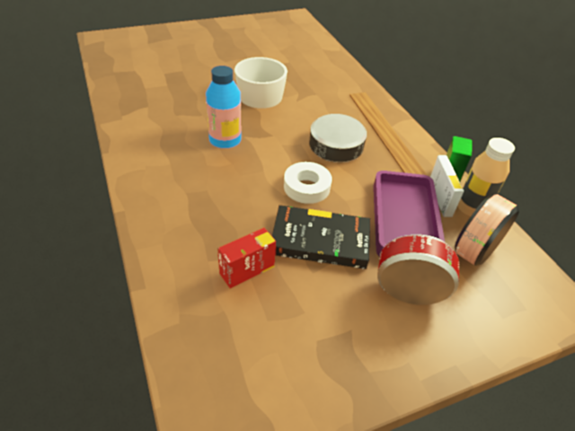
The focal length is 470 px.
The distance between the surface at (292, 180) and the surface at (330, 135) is 10.3cm.
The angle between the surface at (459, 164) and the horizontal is 90°.
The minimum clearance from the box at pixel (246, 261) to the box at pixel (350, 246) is 0.5cm.
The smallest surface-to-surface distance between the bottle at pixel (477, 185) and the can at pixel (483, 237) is 2.4cm.
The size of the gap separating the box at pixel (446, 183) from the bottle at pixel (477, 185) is 1.5cm.
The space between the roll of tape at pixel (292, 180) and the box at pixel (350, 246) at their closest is 2.8cm.
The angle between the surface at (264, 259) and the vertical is 0°.
